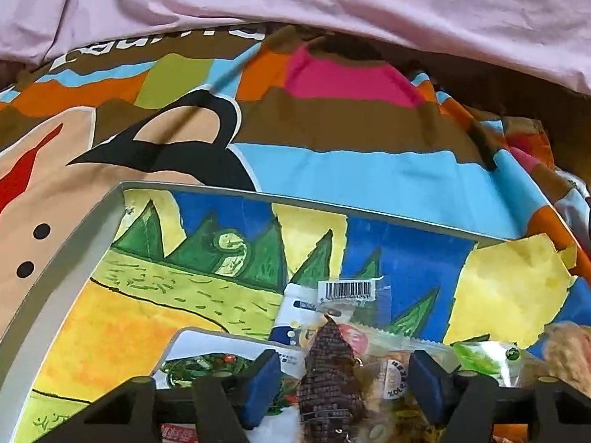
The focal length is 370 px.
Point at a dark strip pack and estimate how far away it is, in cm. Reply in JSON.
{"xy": [328, 386], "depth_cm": 16.0}
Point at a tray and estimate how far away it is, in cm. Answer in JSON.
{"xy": [45, 291], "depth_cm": 17.0}
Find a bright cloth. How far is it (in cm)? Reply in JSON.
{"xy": [367, 167], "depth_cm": 30.9}
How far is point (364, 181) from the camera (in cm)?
30.0
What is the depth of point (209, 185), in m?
0.268
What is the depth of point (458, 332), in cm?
23.7
